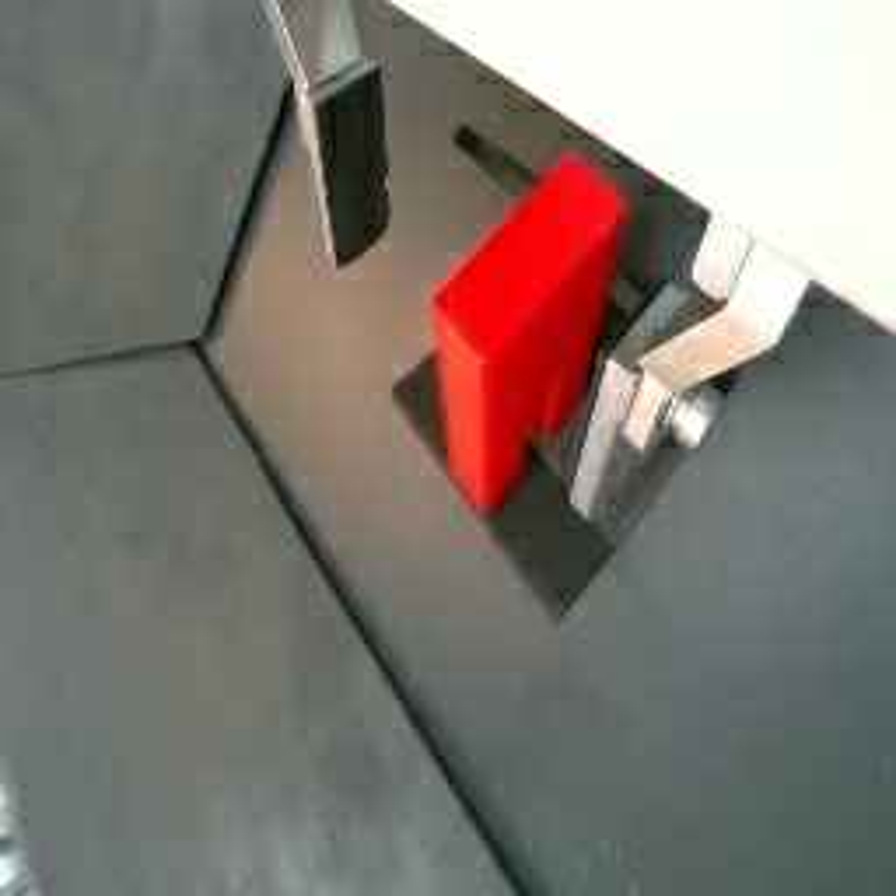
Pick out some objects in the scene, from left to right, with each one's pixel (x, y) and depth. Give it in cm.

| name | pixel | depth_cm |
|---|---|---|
| red block | [516, 330] | 16.0 |
| black flat plate | [537, 526] | 25.9 |

